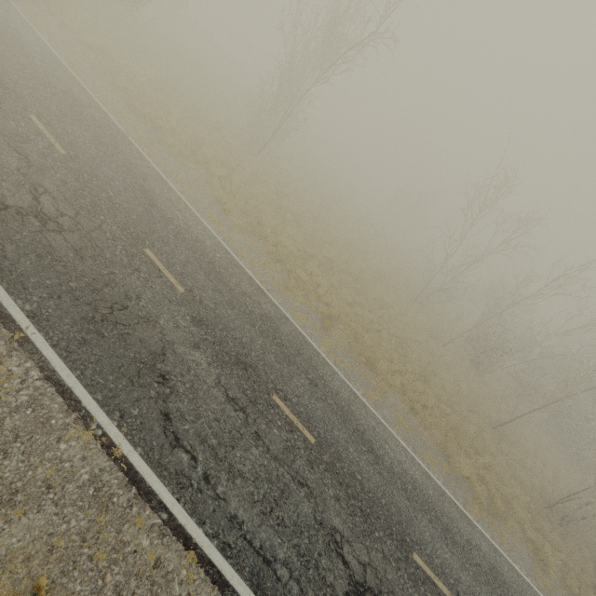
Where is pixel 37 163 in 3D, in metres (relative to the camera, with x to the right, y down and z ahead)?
(-7.38, -3.82, 8.45)

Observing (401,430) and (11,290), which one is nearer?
(11,290)

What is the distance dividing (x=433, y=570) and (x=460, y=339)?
22.6 meters

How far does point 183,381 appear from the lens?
7.19 metres

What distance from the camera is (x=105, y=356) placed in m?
6.43

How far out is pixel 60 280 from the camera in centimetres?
681

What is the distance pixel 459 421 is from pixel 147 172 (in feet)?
61.7

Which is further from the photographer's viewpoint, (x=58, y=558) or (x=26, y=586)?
(x=58, y=558)

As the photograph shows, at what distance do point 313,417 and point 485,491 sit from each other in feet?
33.7

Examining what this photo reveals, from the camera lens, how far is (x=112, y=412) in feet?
19.3

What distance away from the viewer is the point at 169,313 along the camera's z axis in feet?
26.7

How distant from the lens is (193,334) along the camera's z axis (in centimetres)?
820

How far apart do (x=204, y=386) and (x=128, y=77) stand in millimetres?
17796

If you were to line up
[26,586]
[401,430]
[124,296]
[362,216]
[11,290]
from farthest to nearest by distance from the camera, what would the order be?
[362,216], [401,430], [124,296], [11,290], [26,586]

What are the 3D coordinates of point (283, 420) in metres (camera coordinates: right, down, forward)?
(-0.40, 3.43, 8.35)

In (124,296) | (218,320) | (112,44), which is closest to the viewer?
(124,296)

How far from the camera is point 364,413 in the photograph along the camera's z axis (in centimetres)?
1115

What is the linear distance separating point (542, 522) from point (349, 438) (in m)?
13.6

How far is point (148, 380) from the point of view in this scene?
6.68 metres

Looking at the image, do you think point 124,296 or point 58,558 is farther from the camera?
point 124,296

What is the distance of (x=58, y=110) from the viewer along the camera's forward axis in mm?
10555

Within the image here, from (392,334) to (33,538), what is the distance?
55.6 ft
